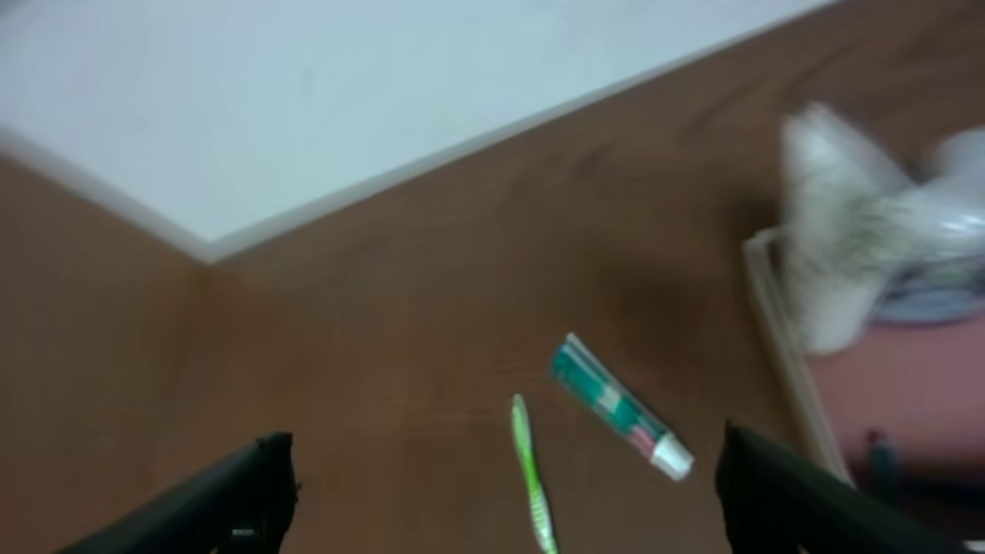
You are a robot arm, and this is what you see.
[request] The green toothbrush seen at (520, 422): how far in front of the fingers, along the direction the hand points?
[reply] 27.4 cm
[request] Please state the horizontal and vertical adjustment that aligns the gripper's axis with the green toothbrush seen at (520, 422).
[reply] Right 2.2 cm, down 24.0 cm
